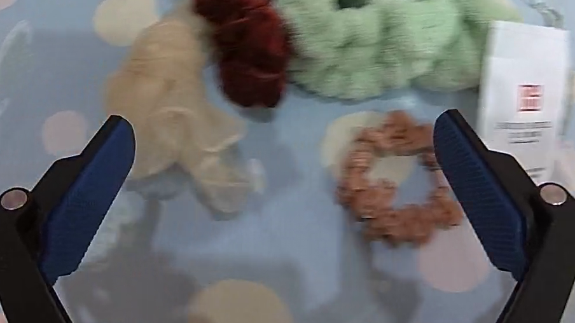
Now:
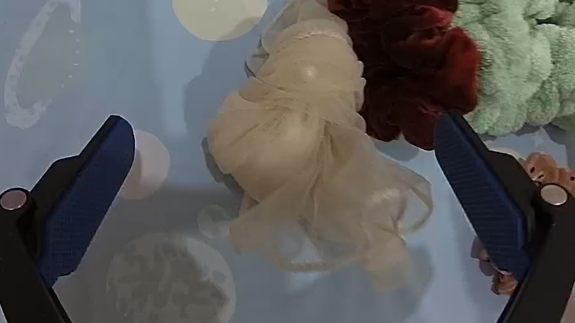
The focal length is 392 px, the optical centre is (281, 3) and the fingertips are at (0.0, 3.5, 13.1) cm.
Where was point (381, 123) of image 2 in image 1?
[236, 91]
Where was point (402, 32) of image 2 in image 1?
[224, 18]
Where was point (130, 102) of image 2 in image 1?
[69, 96]
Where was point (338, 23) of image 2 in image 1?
[196, 21]
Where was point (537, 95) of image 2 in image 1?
[377, 58]
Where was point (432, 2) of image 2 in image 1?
out of view
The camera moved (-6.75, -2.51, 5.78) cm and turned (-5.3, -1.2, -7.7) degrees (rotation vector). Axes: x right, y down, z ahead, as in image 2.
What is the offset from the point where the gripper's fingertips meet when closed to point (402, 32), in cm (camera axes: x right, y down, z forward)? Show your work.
Match in image 1: (224, 18)
Lens distortion: small
Corrected for the turn = (224, 18) rotated by (5.3, 1.2, 7.7) degrees = (233, -25)
Shift in x = 233 − 402 = -169 px
Pixels from centre = 233 − 281 = -48 px
Depth = (focal length × move right − pixels from centre × move ahead) / shift = (392 × (-6.75) − (-48) × 5.78) / (-169) = (-2646 − (-277.44)) / (-169) = -2368.56 / (-169) = 14.0 cm
Right of the camera ≈ 4.5 cm
Down from the camera ≈ 1.1 cm
From the fingertips = (right, down, depth) − fingertips = (4.5, 1.1, 14.0) − (0.0, 3.5, 13.1) = (4.5, -2.4, 0.9) cm
Between the fingers? no
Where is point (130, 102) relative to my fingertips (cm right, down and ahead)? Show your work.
Match in image 1: (69, 96)
Lens distortion: large, but it mostly cancels out here
Corrected for the turn = (69, 96) rotated by (5.3, 1.2, 7.7) degrees = (74, 30)
Shift in y = 30 − 102 = -72 px
Pixels from centre = 30 − 3 = 27 px
Depth = (focal length × move down − pixels from centre × move ahead) / shift = (392 × (-2.51) − 27 × 5.78) / (-72) = (-983.92 − 156.06) / (-72) = -1139.98 / (-72) = 15.8 cm
Right of the camera ≈ -6.6 cm
Down from the camera ≈ 4.3 cm
From the fingertips = (right, down, depth) − fingertips = (-6.6, 4.3, 15.8) − (0.0, 3.5, 13.1) = (-6.6, 0.8, 2.7) cm
Between the fingers? no
